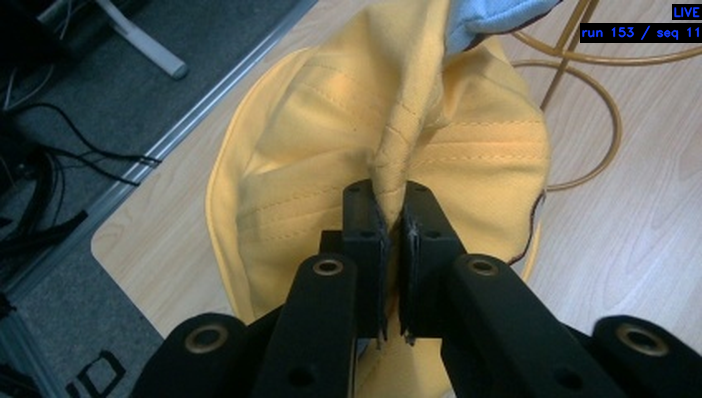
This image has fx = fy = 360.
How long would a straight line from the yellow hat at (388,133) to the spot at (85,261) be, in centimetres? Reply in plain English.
roughly 134.8 centimetres

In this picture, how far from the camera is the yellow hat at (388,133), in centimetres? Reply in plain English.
About 9.6 centimetres from the camera.

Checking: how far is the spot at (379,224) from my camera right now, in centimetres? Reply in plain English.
I'd estimate 8.8 centimetres.

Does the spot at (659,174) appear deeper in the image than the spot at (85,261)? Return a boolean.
False

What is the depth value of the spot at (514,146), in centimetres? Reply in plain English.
I'd estimate 12.9 centimetres.

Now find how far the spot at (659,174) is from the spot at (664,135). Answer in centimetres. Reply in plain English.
Looks like 4.6 centimetres.

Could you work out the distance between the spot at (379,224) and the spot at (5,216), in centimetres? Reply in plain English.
Somewhere around 164.7 centimetres.

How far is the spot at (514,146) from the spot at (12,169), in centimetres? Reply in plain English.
Approximately 168.3 centimetres.

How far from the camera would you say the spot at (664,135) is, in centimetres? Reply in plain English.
The depth is 35.4 centimetres.

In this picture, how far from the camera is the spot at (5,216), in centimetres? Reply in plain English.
Roughly 122.5 centimetres.

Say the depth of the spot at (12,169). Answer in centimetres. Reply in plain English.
Its depth is about 125.4 centimetres.

